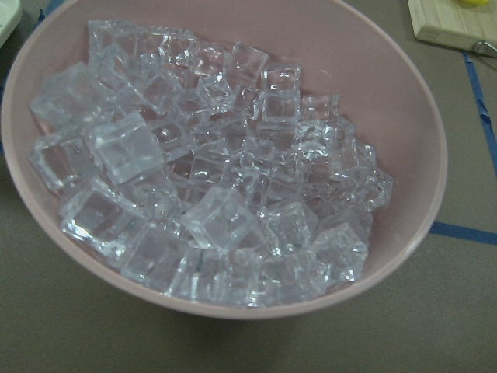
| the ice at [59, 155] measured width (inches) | 0.9 |
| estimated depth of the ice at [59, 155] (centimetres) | 15.5 |
